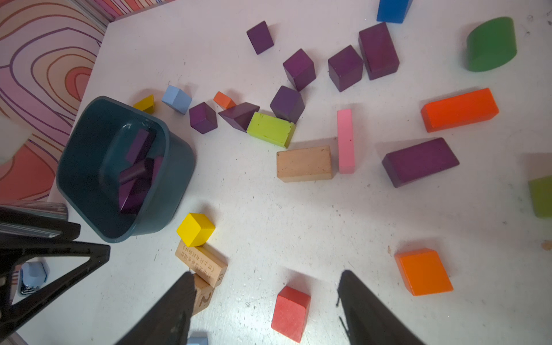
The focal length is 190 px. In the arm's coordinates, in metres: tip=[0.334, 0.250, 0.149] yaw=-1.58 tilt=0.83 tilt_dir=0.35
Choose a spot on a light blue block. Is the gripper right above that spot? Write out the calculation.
Light blue block: pixel (177, 99)
Where the gripper would land: (311, 256)
Error right in the image ≈ -0.207 m
Error up in the image ≈ 0.224 m
Image right, in the arm's axes = (cos(yaw), sin(yaw)) = (cos(-1.58), sin(-1.58)) = (-0.009, -1.000)
Image up, in the arm's axes = (-sin(yaw), cos(yaw)) = (1.000, -0.009)
Move = error right * image right + error up * image up = -0.207 * (-0.009, -1.000) + 0.224 * (1.000, -0.009) = (0.226, 0.205) m
New position = tip + move = (0.334, 0.250) + (0.226, 0.205) = (0.560, 0.455) m
Length of the move = sqrt(0.226^2 + 0.205^2) = 0.305 m
Lined up (within 0.02 m)? 0.305 >= 0.02, so no
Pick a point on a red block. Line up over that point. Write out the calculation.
Red block: pixel (292, 301)
Where the gripper would land: (311, 256)
Error right in the image ≈ -0.017 m
Error up in the image ≈ -0.037 m
Image right, in the arm's axes = (cos(yaw), sin(yaw)) = (cos(-1.58), sin(-1.58)) = (-0.009, -1.000)
Image up, in the arm's axes = (-sin(yaw), cos(yaw)) = (1.000, -0.009)
Move = error right * image right + error up * image up = -0.017 * (-0.009, -1.000) + (-0.037) * (1.000, -0.009) = (-0.037, 0.017) m
New position = tip + move = (0.334, 0.250) + (-0.037, 0.017) = (0.297, 0.267) m
Length of the move = sqrt((-0.037)^2 + 0.017^2) = 0.041 m
Lined up before moving (within 0.02 m)? 0.041 >= 0.02, so no
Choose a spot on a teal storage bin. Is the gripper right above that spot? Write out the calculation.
Teal storage bin: pixel (93, 162)
Where the gripper would land: (311, 256)
Error right in the image ≈ -0.410 m
Error up in the image ≈ 0.144 m
Image right, in the arm's axes = (cos(yaw), sin(yaw)) = (cos(-1.58), sin(-1.58)) = (-0.009, -1.000)
Image up, in the arm's axes = (-sin(yaw), cos(yaw)) = (1.000, -0.009)
Move = error right * image right + error up * image up = -0.410 * (-0.009, -1.000) + 0.144 * (1.000, -0.009) = (0.148, 0.409) m
New position = tip + move = (0.334, 0.250) + (0.148, 0.409) = (0.482, 0.659) m
Length of the move = sqrt(0.148^2 + 0.409^2) = 0.435 m
Lined up (within 0.02 m)? 0.435 >= 0.02, so no
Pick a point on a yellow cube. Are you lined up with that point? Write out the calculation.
Yellow cube: pixel (196, 229)
Where the gripper would land: (311, 256)
Error right in the image ≈ -0.141 m
Error up in the image ≈ 0.027 m
Image right, in the arm's axes = (cos(yaw), sin(yaw)) = (cos(-1.58), sin(-1.58)) = (-0.009, -1.000)
Image up, in the arm's axes = (-sin(yaw), cos(yaw)) = (1.000, -0.009)
Move = error right * image right + error up * image up = -0.141 * (-0.009, -1.000) + 0.027 * (1.000, -0.009) = (0.028, 0.141) m
New position = tip + move = (0.334, 0.250) + (0.028, 0.141) = (0.362, 0.391) m
Length of the move = sqrt(0.028^2 + 0.141^2) = 0.144 m
Lined up (within 0.02 m)? 0.144 >= 0.02, so no
